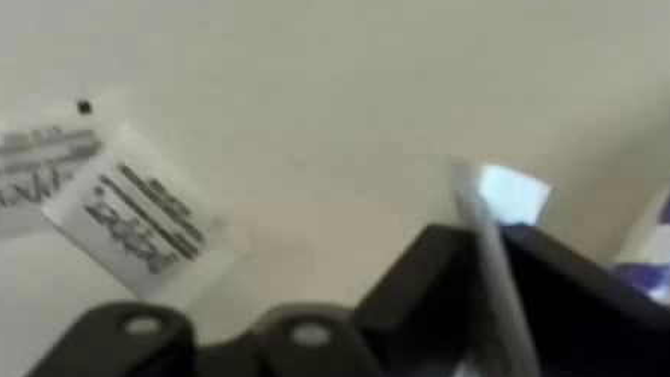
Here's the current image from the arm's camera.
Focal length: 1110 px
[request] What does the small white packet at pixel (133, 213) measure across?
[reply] approx. 2.6 cm
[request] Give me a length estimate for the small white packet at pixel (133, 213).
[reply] approx. 3.7 cm
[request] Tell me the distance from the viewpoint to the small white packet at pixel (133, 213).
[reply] approx. 23.3 cm
